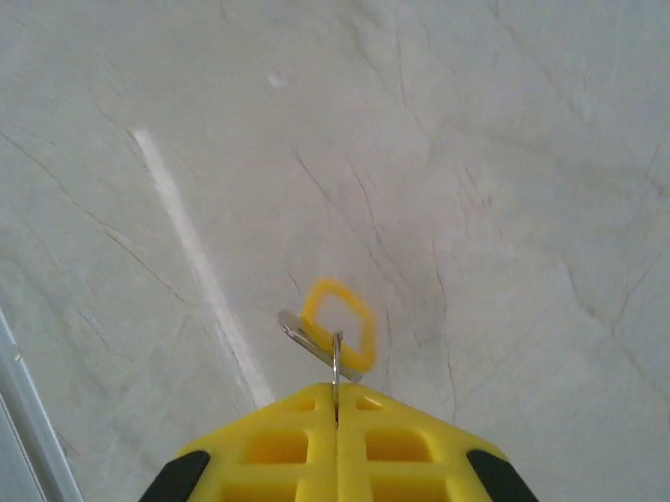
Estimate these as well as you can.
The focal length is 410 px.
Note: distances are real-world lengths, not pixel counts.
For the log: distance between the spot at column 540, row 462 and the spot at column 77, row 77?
Straight line: 0.260 m.
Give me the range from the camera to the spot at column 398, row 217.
I'd say 0.170 m.
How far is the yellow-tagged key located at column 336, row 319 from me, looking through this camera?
0.173 m, roughly.
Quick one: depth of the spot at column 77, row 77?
About 0.185 m.
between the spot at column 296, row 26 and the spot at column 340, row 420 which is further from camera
That would be the spot at column 296, row 26.
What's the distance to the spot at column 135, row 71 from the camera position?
Maybe 0.182 m.
